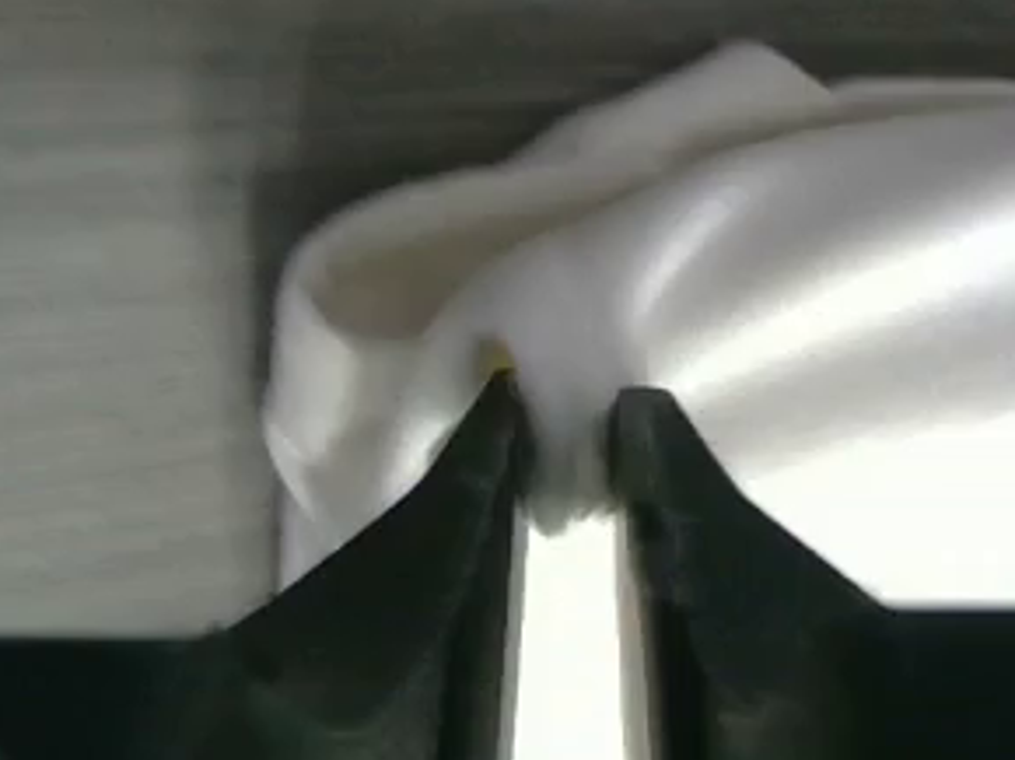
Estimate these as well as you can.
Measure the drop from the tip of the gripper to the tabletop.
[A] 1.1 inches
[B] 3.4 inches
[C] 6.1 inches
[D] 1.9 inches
D
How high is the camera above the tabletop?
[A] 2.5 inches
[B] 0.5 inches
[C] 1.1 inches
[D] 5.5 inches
D
